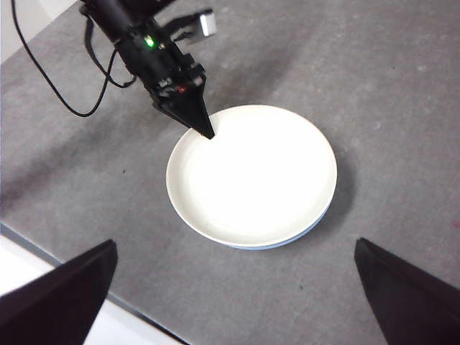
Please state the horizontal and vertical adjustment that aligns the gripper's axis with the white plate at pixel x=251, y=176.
right by 2.2 centimeters, down by 9.2 centimeters
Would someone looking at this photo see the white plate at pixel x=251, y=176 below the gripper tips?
no
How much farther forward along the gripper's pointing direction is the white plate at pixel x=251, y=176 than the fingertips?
approximately 30.0 centimeters
